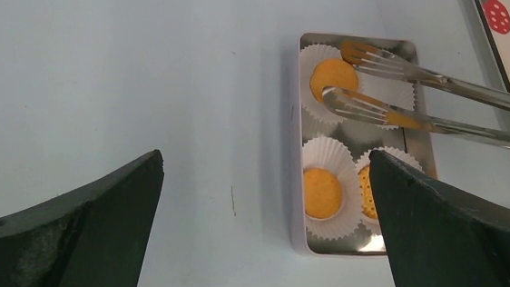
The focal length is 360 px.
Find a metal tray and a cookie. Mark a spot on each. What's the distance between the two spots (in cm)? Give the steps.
Metal tray: at (363, 242), depth: about 28.7 cm
Cookie: at (323, 189), depth: about 31.0 cm
Difference in the image plane: about 4.9 cm
Depth difference = 31.0 - 28.7 = 2.3 cm
Total distance = sqrt(difference in the image plane^2 + depth difference^2) = sqrt(4.9^2 + 2.3^2) = 5.4 cm
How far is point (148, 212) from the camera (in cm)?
13.3
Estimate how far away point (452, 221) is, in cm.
8.3
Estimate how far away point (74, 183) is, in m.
0.294
